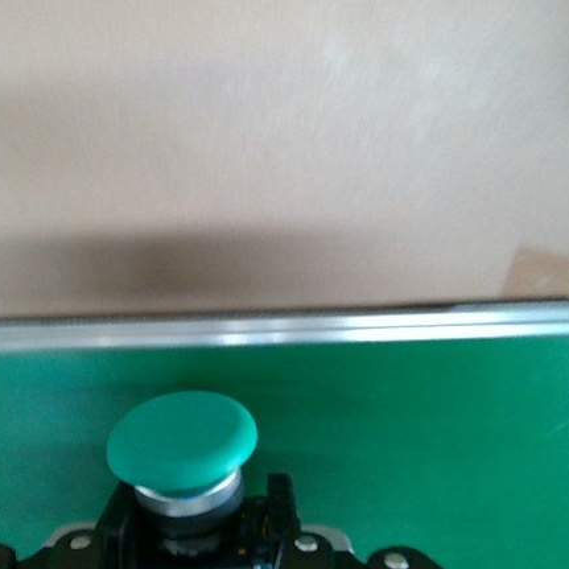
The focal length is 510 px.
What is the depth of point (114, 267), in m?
0.229
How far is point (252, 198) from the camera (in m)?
0.217
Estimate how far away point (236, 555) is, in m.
0.128
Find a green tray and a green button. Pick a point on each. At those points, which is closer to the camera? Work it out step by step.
Green tray: pixel (502, 456), depth ≈ 17.3 cm
Green button: pixel (180, 441), depth ≈ 13.1 cm
Depths: 13.1 < 17.3
Answer: green button
